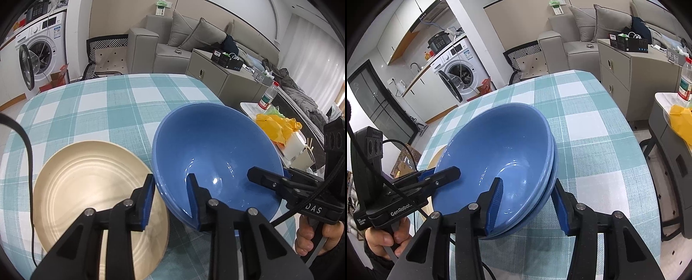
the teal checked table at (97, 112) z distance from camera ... 10 inches
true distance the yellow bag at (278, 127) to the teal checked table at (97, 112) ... 25 inches
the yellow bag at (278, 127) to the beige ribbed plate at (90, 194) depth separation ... 10 inches
